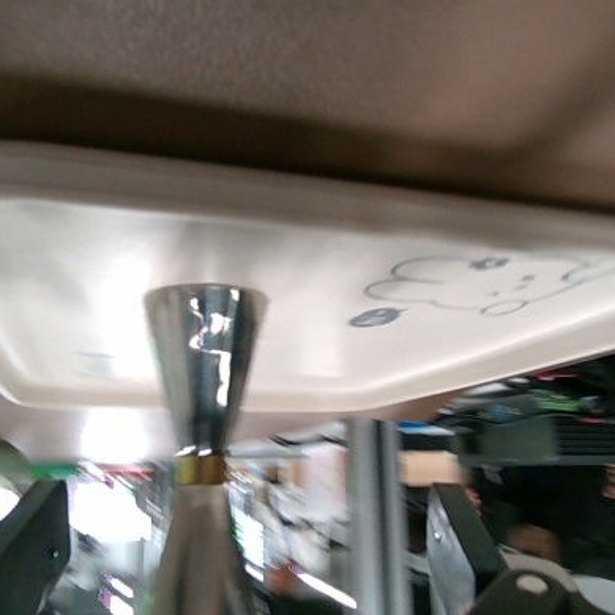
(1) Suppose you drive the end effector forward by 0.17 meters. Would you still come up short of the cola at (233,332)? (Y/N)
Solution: I can't tell, because I don't see any cola.
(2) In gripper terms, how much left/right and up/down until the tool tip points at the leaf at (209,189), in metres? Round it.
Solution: I don't see the leaf anywhere in the frame.
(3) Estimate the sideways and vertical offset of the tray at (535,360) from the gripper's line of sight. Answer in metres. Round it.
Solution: right: 0.11 meters; up: 0.02 meters
